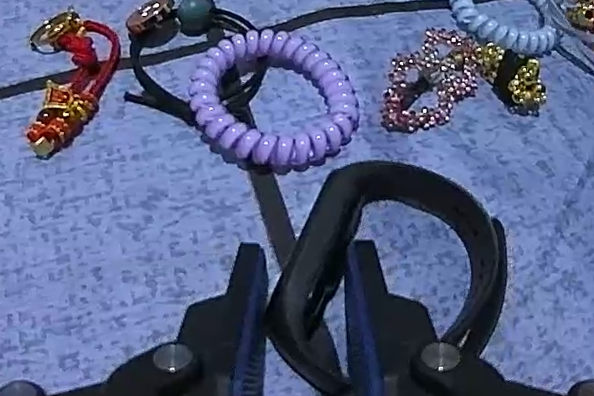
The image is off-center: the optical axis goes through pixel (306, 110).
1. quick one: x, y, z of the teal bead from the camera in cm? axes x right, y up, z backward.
[-4.0, 4.1, -18.4]
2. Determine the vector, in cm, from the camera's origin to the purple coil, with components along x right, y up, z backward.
[0.0, -0.7, -14.6]
